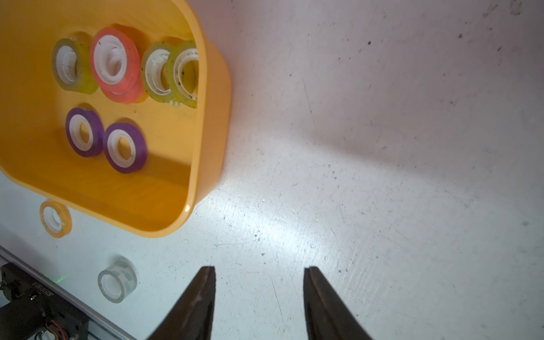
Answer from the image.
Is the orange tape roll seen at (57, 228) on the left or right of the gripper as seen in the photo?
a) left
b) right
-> a) left
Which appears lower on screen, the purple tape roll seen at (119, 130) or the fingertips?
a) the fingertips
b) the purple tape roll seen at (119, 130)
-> a) the fingertips
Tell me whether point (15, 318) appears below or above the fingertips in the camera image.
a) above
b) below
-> b) below
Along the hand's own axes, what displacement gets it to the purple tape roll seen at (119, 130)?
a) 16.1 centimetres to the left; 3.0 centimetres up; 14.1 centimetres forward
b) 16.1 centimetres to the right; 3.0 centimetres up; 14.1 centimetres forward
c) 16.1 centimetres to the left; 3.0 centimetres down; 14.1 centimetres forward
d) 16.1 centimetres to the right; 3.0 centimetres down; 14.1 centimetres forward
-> a) 16.1 centimetres to the left; 3.0 centimetres up; 14.1 centimetres forward
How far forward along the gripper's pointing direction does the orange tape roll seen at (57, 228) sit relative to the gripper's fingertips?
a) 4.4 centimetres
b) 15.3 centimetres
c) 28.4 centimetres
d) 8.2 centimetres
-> b) 15.3 centimetres
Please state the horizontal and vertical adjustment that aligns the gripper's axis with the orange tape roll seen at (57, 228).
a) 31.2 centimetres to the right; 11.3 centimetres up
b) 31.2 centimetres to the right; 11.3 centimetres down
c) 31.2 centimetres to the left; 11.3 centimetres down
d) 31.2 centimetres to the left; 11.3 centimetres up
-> c) 31.2 centimetres to the left; 11.3 centimetres down
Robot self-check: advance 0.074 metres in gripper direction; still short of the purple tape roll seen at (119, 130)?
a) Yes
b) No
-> a) Yes
